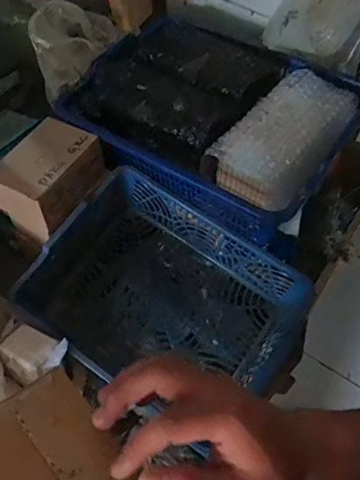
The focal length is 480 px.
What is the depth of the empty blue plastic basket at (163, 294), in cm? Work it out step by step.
Edge pixels: (53, 234), (278, 374)
Actual size ≈ 32.2 cm
Size in the image = √((278 − 53)² + (374 − 234)²) = 265 px
Depth = focal length × actual size ÷ size in the image = 480 × 32.2 ÷ 265 = 58.3 cm
